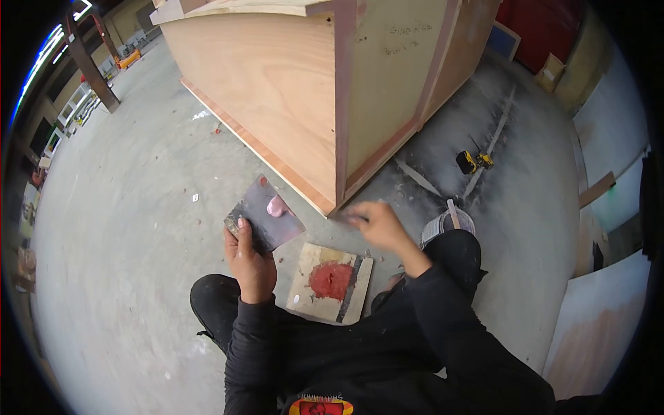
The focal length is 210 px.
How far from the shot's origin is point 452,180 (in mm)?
971

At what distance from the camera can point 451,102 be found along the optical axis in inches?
47.04

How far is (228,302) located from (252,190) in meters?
0.239

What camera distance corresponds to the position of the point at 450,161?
101.7cm

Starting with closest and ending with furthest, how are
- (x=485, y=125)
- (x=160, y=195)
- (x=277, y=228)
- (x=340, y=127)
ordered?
(x=277, y=228) → (x=340, y=127) → (x=160, y=195) → (x=485, y=125)

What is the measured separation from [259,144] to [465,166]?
1040 mm

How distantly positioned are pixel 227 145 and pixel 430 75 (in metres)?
1.084

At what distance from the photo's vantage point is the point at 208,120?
1.168 metres

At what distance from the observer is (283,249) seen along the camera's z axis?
85.0 cm

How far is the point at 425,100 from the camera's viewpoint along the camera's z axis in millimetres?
798

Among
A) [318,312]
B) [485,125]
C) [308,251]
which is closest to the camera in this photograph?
[318,312]

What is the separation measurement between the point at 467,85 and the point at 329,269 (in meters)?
1.777

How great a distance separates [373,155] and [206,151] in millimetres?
950

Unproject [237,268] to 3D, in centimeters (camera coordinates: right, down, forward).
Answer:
(-13.9, 9.3, 29.0)

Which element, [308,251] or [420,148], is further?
[420,148]

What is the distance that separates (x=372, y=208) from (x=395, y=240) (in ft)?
0.252

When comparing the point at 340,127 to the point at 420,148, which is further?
the point at 420,148

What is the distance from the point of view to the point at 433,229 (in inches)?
28.06

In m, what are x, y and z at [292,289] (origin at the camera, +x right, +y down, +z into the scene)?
(-0.146, 0.325, 0.776)

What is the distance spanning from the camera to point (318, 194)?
2.760 feet

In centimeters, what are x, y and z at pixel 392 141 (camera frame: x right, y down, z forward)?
(26.9, -28.1, 87.3)

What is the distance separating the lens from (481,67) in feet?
5.498

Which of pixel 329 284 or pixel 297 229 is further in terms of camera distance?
pixel 329 284
